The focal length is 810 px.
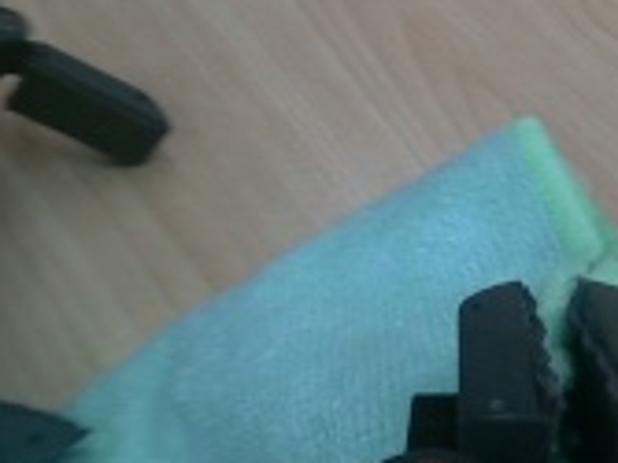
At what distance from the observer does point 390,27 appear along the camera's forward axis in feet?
0.91

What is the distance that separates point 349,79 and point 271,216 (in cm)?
5.7

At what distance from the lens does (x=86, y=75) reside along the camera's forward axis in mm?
247

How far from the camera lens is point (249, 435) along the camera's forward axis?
0.621 ft

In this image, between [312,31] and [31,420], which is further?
[312,31]

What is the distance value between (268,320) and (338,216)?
4.8 centimetres

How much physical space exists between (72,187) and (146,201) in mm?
25

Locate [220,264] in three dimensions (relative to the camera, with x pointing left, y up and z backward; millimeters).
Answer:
(23, -10, -235)

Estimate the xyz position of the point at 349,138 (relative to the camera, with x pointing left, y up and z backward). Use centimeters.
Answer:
(-1.4, 2.8, -25.3)

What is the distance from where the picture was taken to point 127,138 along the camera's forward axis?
10.05 inches

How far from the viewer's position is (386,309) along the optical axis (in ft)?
0.58

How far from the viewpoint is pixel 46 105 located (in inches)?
9.81

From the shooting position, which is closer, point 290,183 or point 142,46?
point 290,183

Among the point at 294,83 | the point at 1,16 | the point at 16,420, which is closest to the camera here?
the point at 16,420

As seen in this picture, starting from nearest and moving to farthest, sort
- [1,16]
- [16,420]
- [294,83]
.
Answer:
[16,420]
[1,16]
[294,83]

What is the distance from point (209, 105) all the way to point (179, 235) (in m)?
0.05

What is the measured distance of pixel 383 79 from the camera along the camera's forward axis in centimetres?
26.5

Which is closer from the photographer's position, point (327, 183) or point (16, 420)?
point (16, 420)

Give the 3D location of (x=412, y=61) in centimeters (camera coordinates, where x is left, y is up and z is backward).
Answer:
(-3.5, 5.5, -26.7)

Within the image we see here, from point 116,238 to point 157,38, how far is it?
0.272ft

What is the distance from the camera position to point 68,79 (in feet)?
0.80

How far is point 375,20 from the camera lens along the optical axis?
281 mm

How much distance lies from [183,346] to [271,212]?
4.9 centimetres
